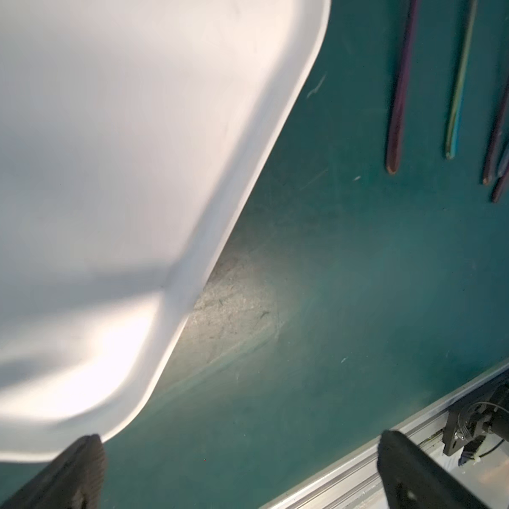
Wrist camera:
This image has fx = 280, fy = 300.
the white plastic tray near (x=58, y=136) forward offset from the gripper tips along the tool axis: 40 mm
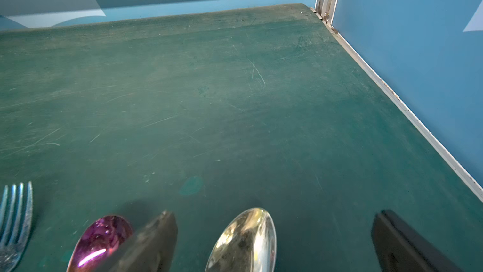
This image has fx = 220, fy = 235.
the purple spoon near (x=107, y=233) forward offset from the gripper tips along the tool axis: 37 mm
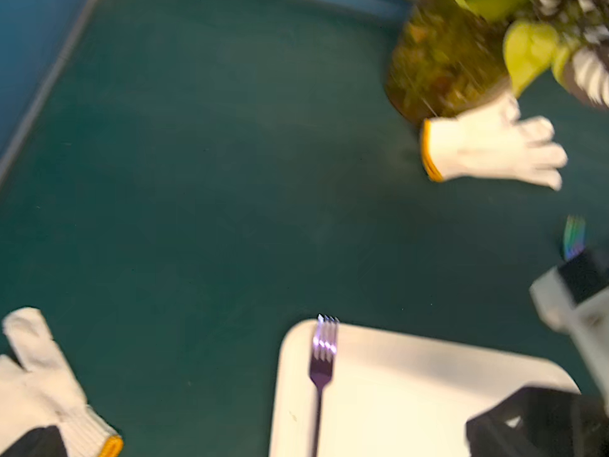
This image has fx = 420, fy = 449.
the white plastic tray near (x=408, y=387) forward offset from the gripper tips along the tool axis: 215 mm
